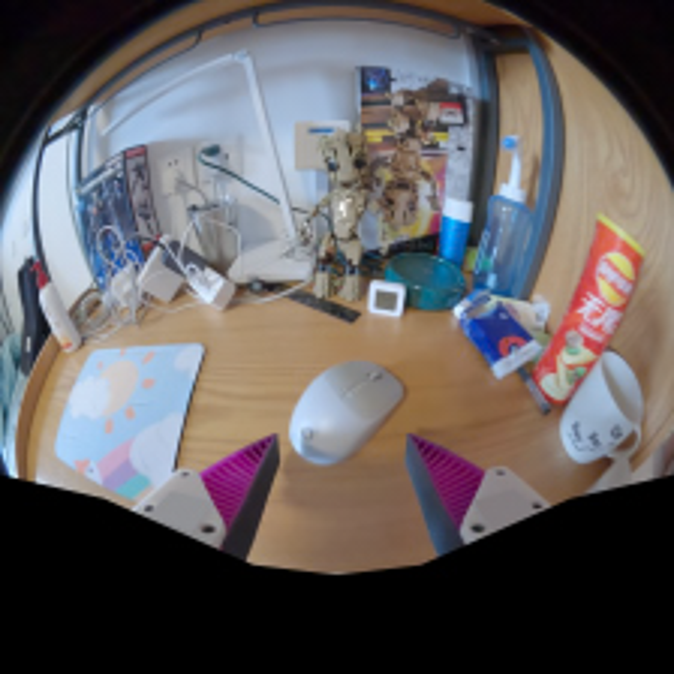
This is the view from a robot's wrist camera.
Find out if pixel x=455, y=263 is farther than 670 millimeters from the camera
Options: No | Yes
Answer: No
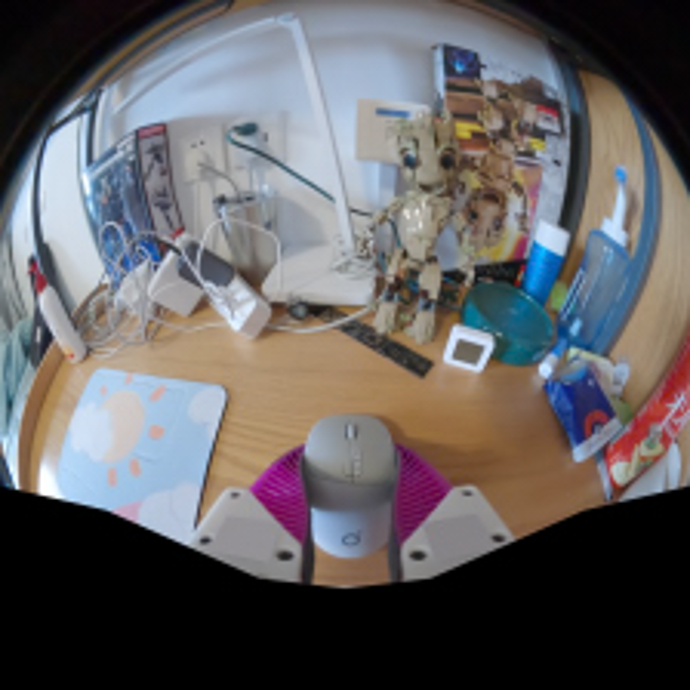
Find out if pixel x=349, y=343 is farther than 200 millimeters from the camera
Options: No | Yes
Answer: Yes
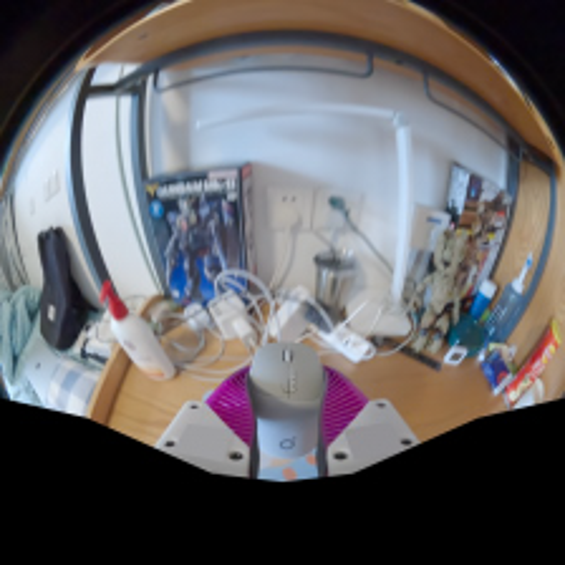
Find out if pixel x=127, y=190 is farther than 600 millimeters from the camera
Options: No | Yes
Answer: No
